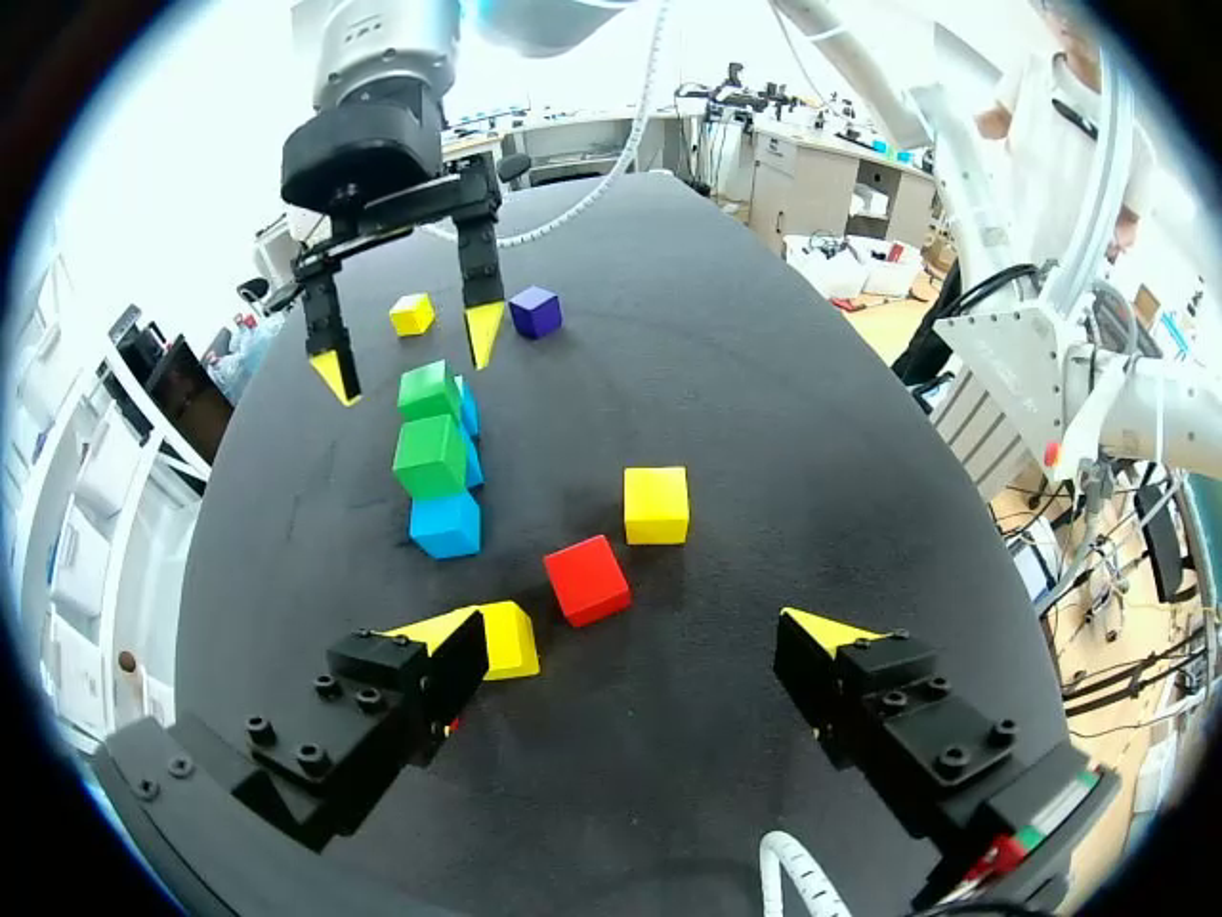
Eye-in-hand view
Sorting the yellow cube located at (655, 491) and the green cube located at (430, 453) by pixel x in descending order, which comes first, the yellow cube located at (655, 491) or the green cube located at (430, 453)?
the yellow cube

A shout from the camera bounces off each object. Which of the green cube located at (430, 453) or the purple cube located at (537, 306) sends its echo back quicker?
the green cube

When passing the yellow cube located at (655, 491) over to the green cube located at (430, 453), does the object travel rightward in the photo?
no

